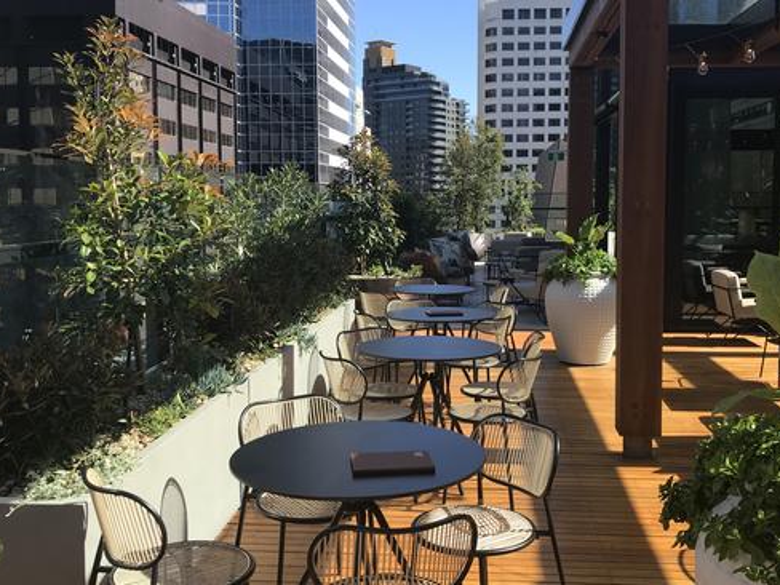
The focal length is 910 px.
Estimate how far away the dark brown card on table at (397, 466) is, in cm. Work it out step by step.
Edges: (350, 465), (433, 461)
Actual size ≈ 29.2 cm
Size in pixels = √((433 − 350)² + (465 − 461)²) = 83 px
Distance from the camera = focal length × actual size ÷ size in pixels = 910 × 29.2 ÷ 83 = 320.1 cm
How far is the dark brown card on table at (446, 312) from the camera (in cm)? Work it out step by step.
Edges: (424, 312), (462, 312)
Actual size ≈ 30.7 cm
Size in pixels = 462 − 424 = 38 px
Distance from the camera = focal length × actual size ÷ size in pixels = 910 × 30.7 ÷ 38 = 735.2 cm
